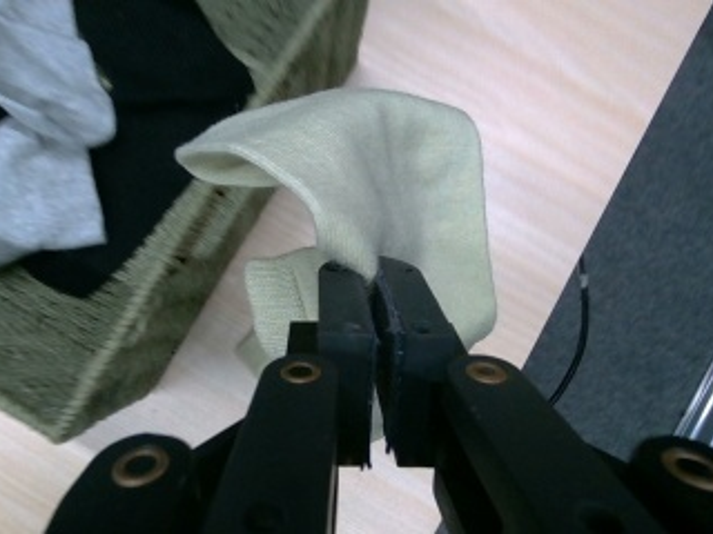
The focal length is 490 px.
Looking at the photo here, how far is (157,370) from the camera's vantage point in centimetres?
27.5

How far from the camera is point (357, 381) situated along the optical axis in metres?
0.081

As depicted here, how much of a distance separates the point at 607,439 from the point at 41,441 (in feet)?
3.344

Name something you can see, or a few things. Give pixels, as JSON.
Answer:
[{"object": "pale green sock", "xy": [386, 176]}]

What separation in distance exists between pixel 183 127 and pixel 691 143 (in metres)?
1.091

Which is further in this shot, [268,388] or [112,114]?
[112,114]

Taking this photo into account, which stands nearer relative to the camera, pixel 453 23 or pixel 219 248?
pixel 219 248

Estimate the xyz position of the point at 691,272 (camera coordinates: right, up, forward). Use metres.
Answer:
(0.672, -0.011, 1.018)

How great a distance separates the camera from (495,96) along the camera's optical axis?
1.072 ft

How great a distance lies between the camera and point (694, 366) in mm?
1012

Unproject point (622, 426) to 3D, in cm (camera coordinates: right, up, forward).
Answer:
(52.8, -31.8, 99.9)

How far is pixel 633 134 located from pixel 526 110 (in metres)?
0.074

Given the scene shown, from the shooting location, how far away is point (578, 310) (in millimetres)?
996

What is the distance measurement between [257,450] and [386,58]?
1.021ft

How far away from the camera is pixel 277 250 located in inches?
12.16

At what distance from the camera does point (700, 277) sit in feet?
3.345

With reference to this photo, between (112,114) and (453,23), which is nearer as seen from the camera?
(112,114)

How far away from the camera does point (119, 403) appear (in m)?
0.234
